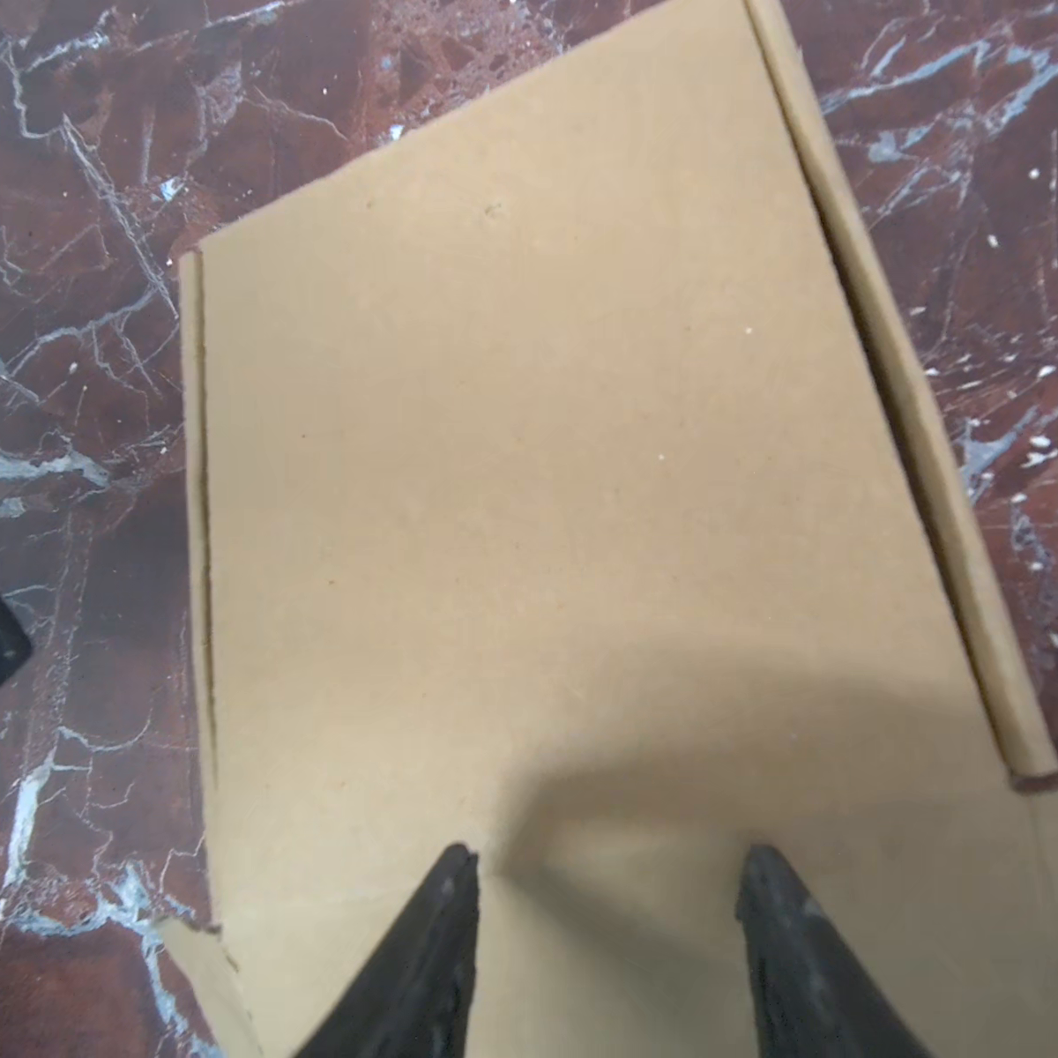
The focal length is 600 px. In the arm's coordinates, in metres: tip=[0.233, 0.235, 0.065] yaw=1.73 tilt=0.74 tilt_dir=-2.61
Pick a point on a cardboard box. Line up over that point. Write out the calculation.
Cardboard box: pixel (602, 614)
Where the gripper would land: (617, 861)
Offset right in the image ≈ -0.003 m
Offset up in the image ≈ 0.039 m
Image right, in the arm's axes = (cos(yaw), sin(yaw)) = (cos(1.73), sin(1.73)) = (-0.159, 0.987)
Image up, in the arm's axes = (-sin(yaw), cos(yaw)) = (-0.987, -0.159)
Move = offset right × image right + offset up × image up = -0.003 × (-0.159, 0.987) + 0.039 × (-0.987, -0.159) = (-0.038, -0.009) m
New position = tip + move = (0.233, 0.235) + (-0.038, -0.009) = (0.195, 0.226) m
Length of the move = √((-0.038)² + (-0.009)²) = 0.039 m
Lined up to begin with (within 0.02 m)? 0.039 ≥ 0.02, so no
